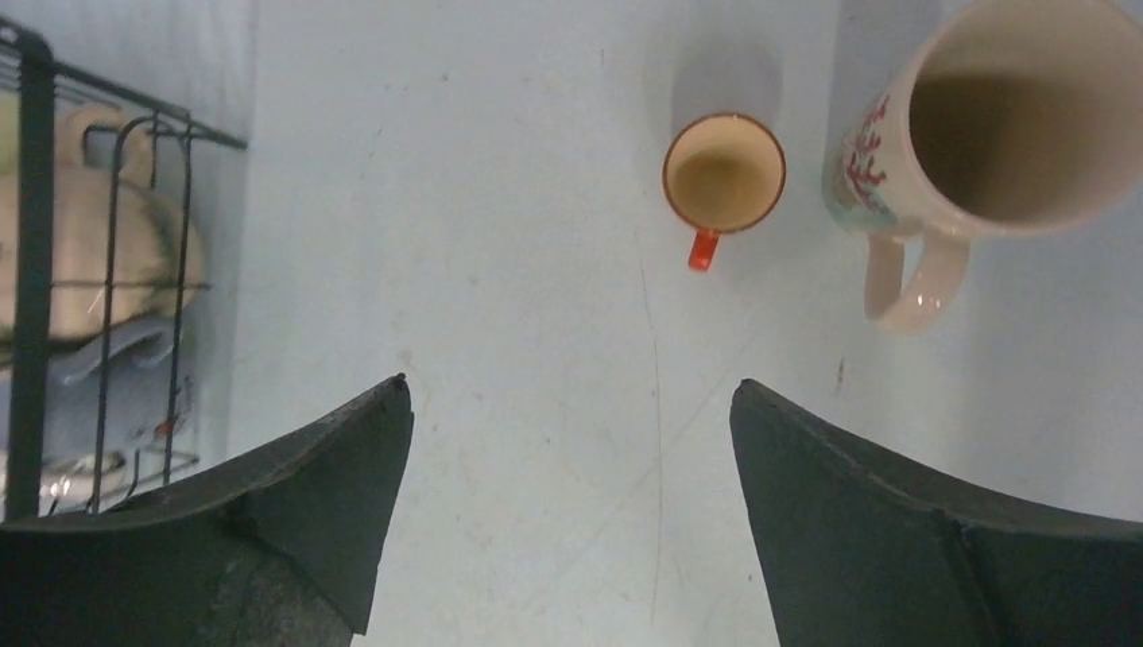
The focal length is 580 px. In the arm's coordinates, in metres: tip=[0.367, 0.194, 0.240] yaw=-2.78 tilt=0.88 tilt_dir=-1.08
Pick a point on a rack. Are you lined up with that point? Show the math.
Rack: at (49, 81)
Going straight down, the gripper lands at: (626, 343)
Offset right in the image ~ -0.243 m
Offset up in the image ~ 0.121 m
Image right, in the arm's axes = (cos(yaw), sin(yaw)) = (cos(-2.78), sin(-2.78)) = (-0.935, -0.354)
Image up, in the arm's axes = (-sin(yaw), cos(yaw)) = (0.354, -0.935)
Move = offset right * image right + offset up * image up = -0.243 * (-0.935, -0.354) + 0.121 * (0.354, -0.935) = (0.270, -0.027) m
Goal = tip + move = (0.367, 0.194) + (0.270, -0.027) = (0.637, 0.167) m
Length of the move = sqrt(0.270**2 + (-0.027)**2) = 0.271 m
Lined up (within 0.02 m)? 0.271 >= 0.02, so no
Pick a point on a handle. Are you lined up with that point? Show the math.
Handle: at (902, 310)
Going straight down, the gripper lands at: (626, 343)
Offset right in the image ~ 0.125 m
Offset up in the image ~ 0.021 m
Image right, in the arm's axes = (cos(yaw), sin(yaw)) = (cos(-2.78), sin(-2.78)) = (-0.935, -0.354)
Image up, in the arm's axes = (-sin(yaw), cos(yaw)) = (0.354, -0.935)
Move = offset right * image right + offset up * image up = 0.125 * (-0.935, -0.354) + 0.021 * (0.354, -0.935) = (-0.109, -0.064) m
Goal = tip + move = (0.367, 0.194) + (-0.109, -0.064) = (0.258, 0.130) m
Length of the move = sqrt((-0.109)**2 + (-0.064)**2) = 0.126 m
Lined up (within 0.02 m)? 0.126 >= 0.02, so no
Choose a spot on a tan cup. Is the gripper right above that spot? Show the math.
Tan cup: at (724, 165)
Going straight down, the gripper lands at: (626, 343)
Offset right in the image ~ 0.057 m
Offset up in the image ~ 0.103 m
Image right, in the arm's axes = (cos(yaw), sin(yaw)) = (cos(-2.78), sin(-2.78)) = (-0.935, -0.354)
Image up, in the arm's axes = (-sin(yaw), cos(yaw)) = (0.354, -0.935)
Move = offset right * image right + offset up * image up = 0.057 * (-0.935, -0.354) + 0.103 * (0.354, -0.935) = (-0.017, -0.116) m
Goal = tip + move = (0.367, 0.194) + (-0.017, -0.116) = (0.350, 0.078) m
Length of the move = sqrt((-0.017)**2 + (-0.116)**2) = 0.117 m
Lined up (within 0.02 m)? 0.117 >= 0.02, so no
